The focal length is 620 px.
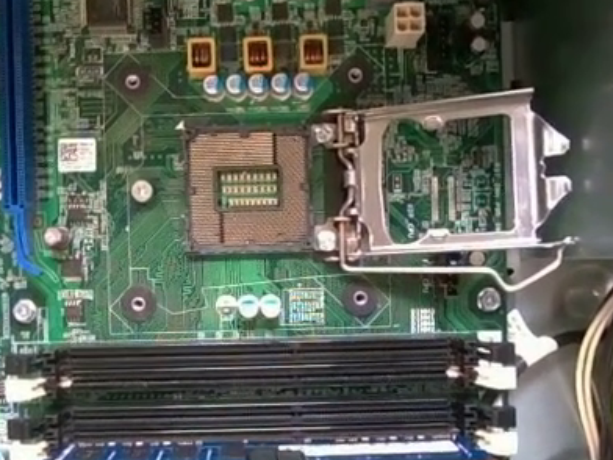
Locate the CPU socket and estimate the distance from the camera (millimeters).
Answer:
[254,183], 209 millimeters

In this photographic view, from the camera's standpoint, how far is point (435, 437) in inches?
7.84

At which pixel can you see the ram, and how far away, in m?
[200, 452], 0.189 m

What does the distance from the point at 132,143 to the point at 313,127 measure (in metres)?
0.06

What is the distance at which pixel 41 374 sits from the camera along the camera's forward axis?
0.606ft

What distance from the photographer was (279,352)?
20.3cm

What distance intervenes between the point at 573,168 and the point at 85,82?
0.16 meters

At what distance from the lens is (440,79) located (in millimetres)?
219

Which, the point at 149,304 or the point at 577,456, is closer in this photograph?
the point at 149,304

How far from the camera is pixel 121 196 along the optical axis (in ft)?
0.67

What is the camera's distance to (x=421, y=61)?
0.22 m

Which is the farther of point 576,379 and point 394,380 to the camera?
point 576,379

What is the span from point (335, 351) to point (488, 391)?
50 mm

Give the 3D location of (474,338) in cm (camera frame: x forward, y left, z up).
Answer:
(20.7, -5.4, -3.6)

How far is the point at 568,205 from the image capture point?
193 millimetres

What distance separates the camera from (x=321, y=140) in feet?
0.69

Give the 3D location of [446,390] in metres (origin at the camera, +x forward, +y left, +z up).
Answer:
(0.208, -0.046, -0.053)

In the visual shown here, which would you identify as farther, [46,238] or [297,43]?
[297,43]

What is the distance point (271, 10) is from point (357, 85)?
0.04 meters
